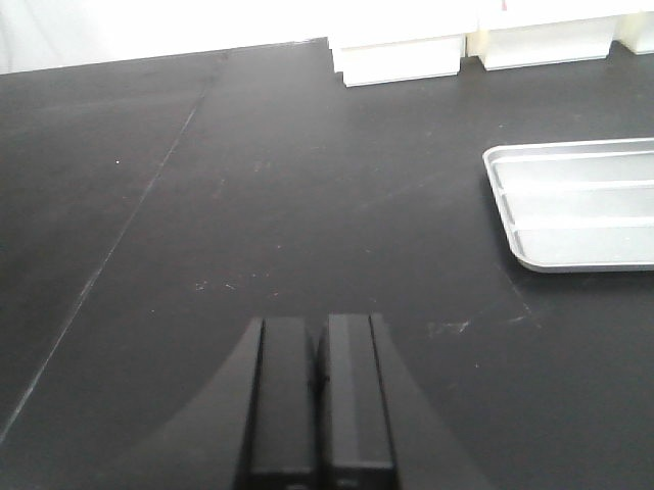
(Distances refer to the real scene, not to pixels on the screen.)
The spot at 26,415 is how far from the spot at 161,453?
approx. 25.2 cm

What distance is there between the spot at 593,190 and the spot at 457,345?
approx. 17.2 cm

Is the spot at 457,345 farther from the camera than the spot at 161,453?
yep

